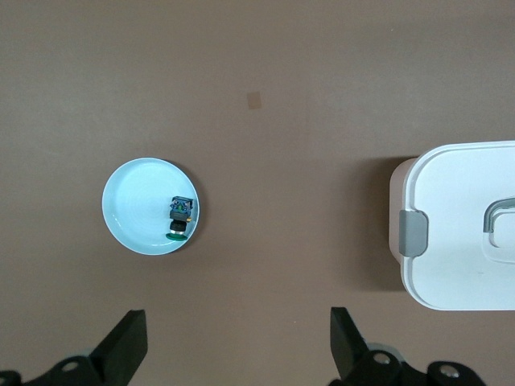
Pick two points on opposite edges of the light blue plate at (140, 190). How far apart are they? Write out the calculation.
Real size ~ 18.5 cm
Edges: (150, 158), (150, 254)
Apparent size = 254 - 158 = 96 px
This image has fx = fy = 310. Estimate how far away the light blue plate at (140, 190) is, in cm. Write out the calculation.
Distance from the camera = focal length * real size / apparent size = 310 * 18.5 / 96 = 59.7 cm
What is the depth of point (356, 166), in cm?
57.3
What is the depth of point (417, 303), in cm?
60.2
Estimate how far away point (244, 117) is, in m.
0.571
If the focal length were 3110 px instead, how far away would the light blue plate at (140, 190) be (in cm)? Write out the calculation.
Distance from the camera = focal length * real size / apparent size = 3110 * 18.5 / 96 = 599.3 cm
